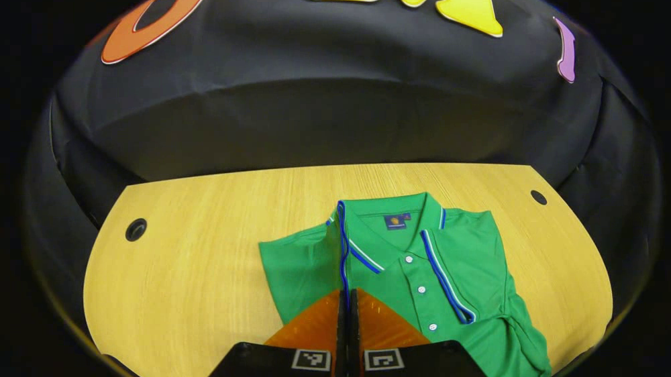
Please estimate how far the small navy neck label at 395,219 lies from the green polo shirt at 461,275.
12.2 centimetres
Depth to the small navy neck label at 395,219, please.
28.0 centimetres
Depth estimate for the spot at pixel 438,254, please.
22.5 centimetres
Which lies at a shorter distance from the camera: the spot at pixel 284,196 or the green polo shirt at 461,275?
The green polo shirt at 461,275
Distance of the spot at pixel 293,335 from camera < 3 centimetres? True or false?
False
